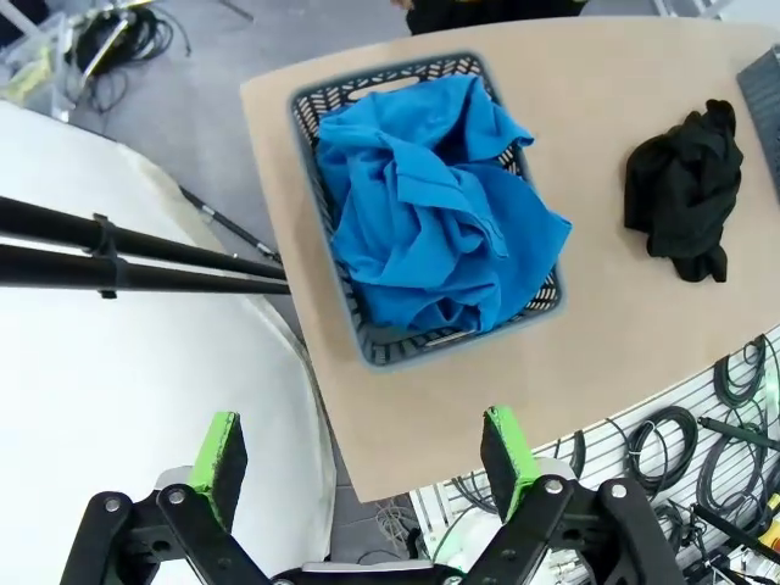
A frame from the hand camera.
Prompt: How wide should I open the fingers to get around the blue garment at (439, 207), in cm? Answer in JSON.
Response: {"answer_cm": 20.5}

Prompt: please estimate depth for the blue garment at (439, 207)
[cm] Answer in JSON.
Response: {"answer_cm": 37.6}

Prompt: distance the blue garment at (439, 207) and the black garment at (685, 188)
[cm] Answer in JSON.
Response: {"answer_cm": 36.9}

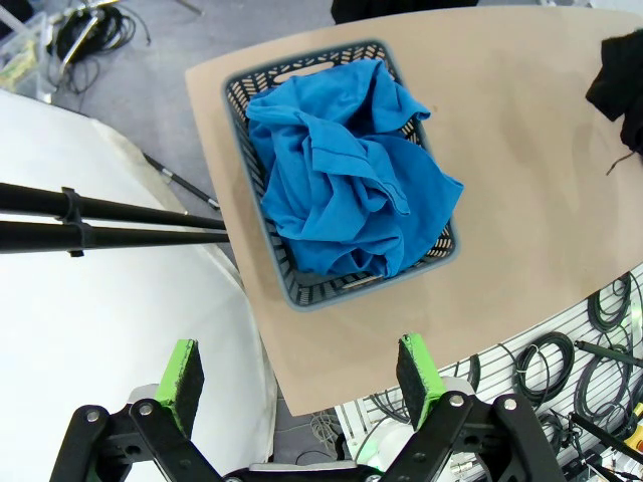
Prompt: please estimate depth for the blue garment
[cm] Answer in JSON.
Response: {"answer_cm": 33.7}

